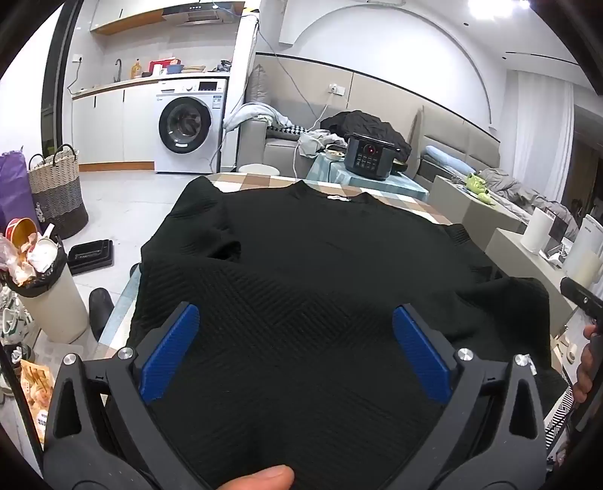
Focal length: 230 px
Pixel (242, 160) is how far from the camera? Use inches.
About 74.0 in.

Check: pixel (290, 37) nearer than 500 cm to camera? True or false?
True.

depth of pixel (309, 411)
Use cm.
About 17.0 cm.

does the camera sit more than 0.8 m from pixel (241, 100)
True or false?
True.

